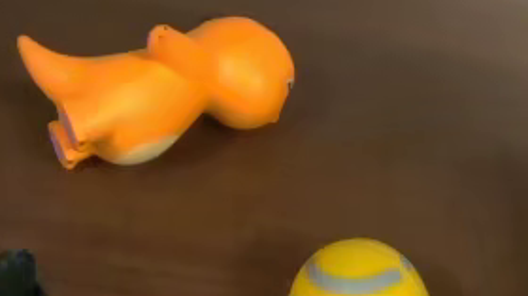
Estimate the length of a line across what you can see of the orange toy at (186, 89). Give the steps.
Physical size ≈ 12.9 cm
Endpoints: (55, 102), (293, 80)
Size in pixels = √((293 - 55)² + (102 - 80)²) = 239 px
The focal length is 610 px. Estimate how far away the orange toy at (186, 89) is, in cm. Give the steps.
Depth = focal length × physical size / size in pixels = 610 × 12.9 / 239 = 32.9 cm
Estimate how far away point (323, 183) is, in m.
0.349
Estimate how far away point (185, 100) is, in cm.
32.8
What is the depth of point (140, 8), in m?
0.483
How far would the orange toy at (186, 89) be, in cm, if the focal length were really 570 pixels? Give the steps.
Depth = focal length × physical size / size in pixels = 570 × 12.9 / 239 = 30.8 cm
